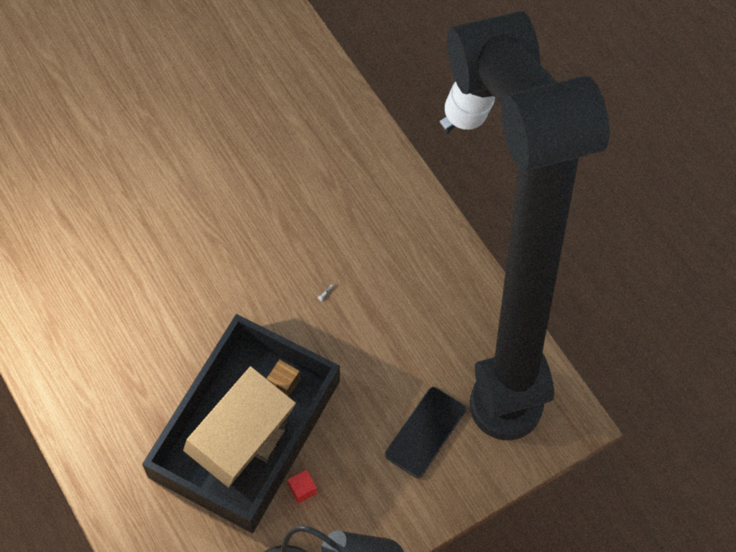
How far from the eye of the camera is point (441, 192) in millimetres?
2400

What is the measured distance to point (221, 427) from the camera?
205.6 cm

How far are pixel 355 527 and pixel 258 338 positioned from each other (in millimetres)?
360

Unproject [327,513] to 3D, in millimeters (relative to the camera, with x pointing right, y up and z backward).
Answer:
(-67, -390, -2133)

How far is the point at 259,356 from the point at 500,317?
1.638ft

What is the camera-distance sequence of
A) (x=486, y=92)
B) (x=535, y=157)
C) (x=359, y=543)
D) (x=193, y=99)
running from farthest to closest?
(x=193, y=99), (x=486, y=92), (x=359, y=543), (x=535, y=157)

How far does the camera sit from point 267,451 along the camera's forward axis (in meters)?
2.148

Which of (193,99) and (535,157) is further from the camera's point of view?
(193,99)

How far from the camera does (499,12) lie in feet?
11.736

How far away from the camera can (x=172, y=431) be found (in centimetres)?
212.4

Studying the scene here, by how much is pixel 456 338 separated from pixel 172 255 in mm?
529

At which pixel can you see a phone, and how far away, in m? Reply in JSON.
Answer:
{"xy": [425, 432], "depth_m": 2.189}

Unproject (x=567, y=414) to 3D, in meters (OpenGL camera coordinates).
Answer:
(0.340, -0.236, -2.218)

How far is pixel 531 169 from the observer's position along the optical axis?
160.9 cm

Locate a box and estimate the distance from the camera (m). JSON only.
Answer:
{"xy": [238, 426], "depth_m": 2.062}

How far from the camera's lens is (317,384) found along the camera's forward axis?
222.8 cm

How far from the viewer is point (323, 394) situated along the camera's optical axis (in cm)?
214.3

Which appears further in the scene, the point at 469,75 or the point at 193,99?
the point at 193,99

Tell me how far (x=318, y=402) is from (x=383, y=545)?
457mm
